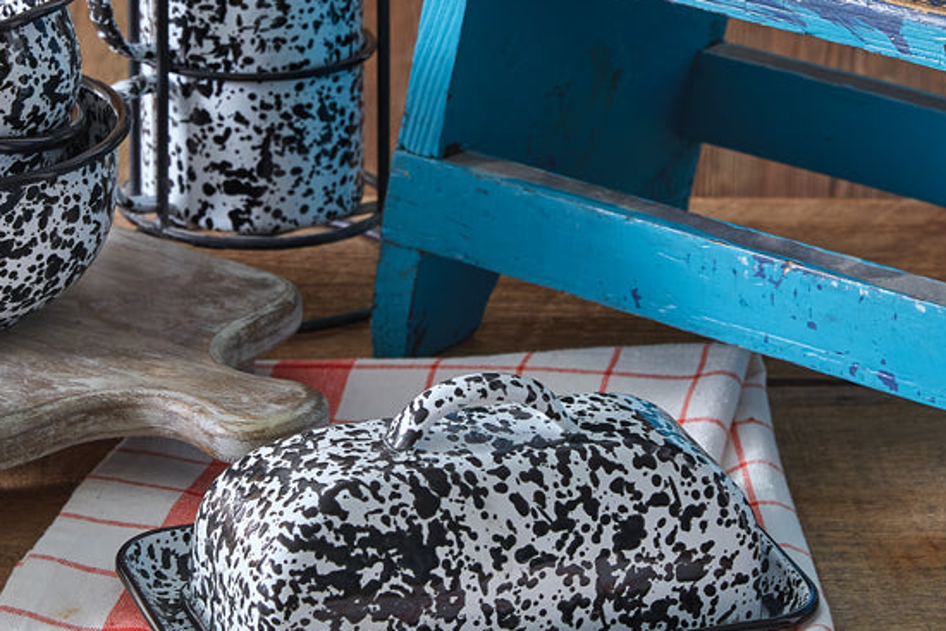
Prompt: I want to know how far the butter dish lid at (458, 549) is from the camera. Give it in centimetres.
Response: 100.6 cm

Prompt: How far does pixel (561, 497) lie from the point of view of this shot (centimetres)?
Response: 101.7 cm

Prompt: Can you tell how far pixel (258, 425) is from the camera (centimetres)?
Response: 111.9 cm

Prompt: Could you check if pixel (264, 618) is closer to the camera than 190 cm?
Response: Yes

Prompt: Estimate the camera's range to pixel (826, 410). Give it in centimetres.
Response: 122.6 cm

